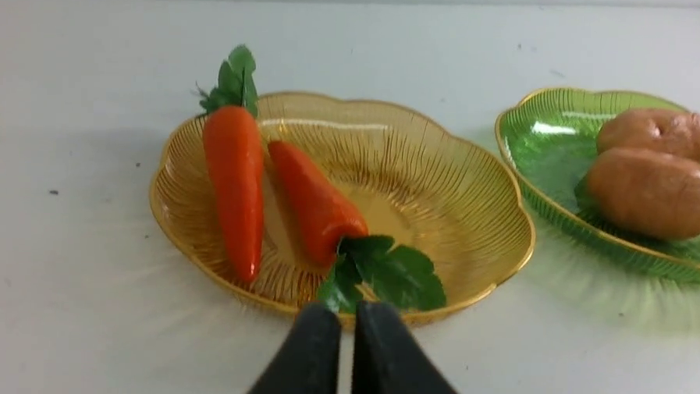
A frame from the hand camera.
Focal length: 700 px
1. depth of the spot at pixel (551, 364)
16.9 in
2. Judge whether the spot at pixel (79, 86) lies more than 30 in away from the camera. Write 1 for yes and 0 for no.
0
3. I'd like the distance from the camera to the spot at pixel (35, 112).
21.6 in
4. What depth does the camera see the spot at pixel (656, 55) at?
35.0 in
